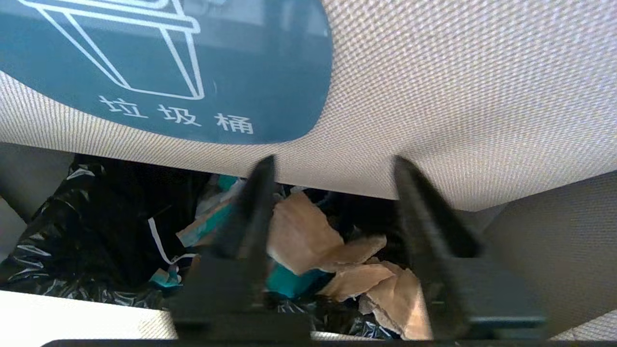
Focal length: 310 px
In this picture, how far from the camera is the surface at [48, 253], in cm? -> Roughly 18.3 cm from the viewpoint.
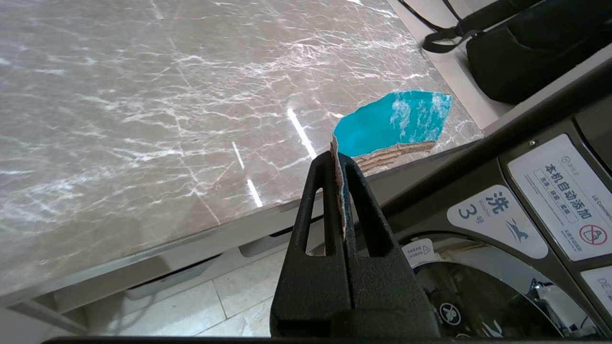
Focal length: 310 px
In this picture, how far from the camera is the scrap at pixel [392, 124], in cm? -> Roughly 13.4 cm from the viewpoint.
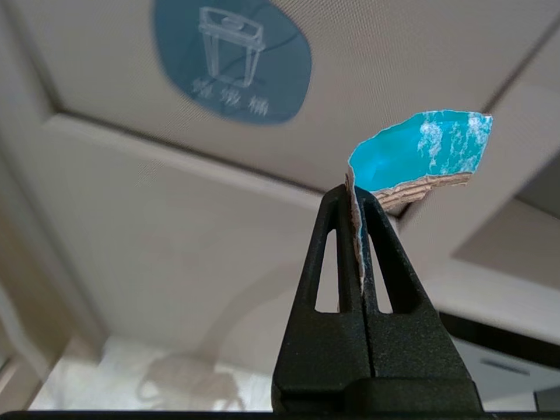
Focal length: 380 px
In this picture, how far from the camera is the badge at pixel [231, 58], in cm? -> Roughly 21.6 cm from the viewpoint.
